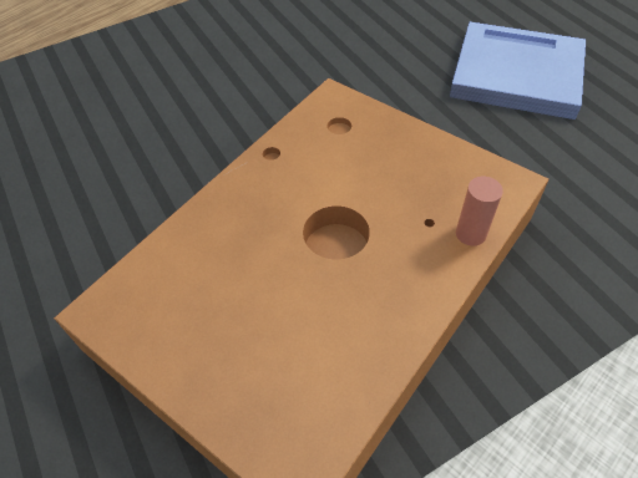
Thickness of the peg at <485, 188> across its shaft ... 1.5 cm
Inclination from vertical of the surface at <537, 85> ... 90 deg
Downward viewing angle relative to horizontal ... 54 deg
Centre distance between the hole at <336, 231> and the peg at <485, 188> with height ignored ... 6.7 cm
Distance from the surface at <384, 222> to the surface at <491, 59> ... 18.5 cm
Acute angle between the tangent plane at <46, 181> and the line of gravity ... 90 deg
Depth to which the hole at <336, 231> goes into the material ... 1.6 cm
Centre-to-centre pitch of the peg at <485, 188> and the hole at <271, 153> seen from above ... 11.7 cm
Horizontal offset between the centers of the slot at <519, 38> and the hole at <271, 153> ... 21.9 cm
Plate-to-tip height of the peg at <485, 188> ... 3.3 cm
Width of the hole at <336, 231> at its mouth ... 3.3 cm
